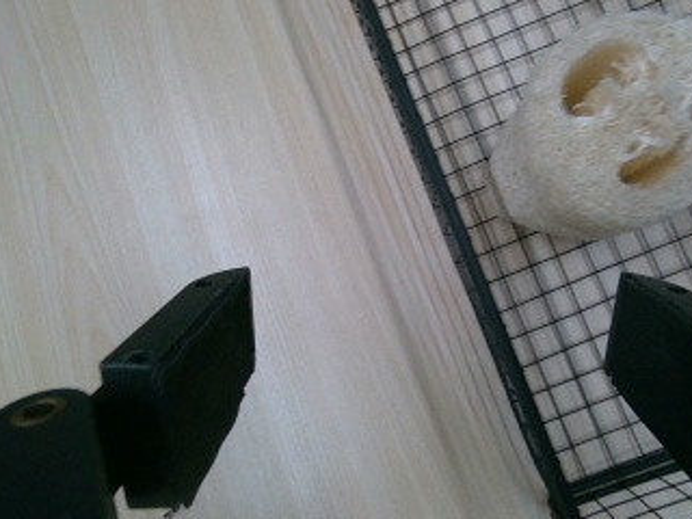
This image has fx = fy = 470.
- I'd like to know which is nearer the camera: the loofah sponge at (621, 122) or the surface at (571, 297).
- From the camera's viewpoint, the closer of the loofah sponge at (621, 122) and the surface at (571, 297) is the loofah sponge at (621, 122).
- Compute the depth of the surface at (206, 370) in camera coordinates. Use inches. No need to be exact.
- In camera coordinates, the surface at (206, 370) has a depth of 3 in.
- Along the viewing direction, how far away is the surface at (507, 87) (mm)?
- Measured from the camera, the surface at (507, 87) is 214 mm away.
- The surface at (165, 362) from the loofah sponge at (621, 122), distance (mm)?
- The vector from the surface at (165, 362) to the loofah sponge at (621, 122) has a length of 132 mm.
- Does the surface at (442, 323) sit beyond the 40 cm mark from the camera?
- no
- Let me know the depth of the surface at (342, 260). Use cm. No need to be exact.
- The surface at (342, 260) has a depth from the camera of 22 cm.
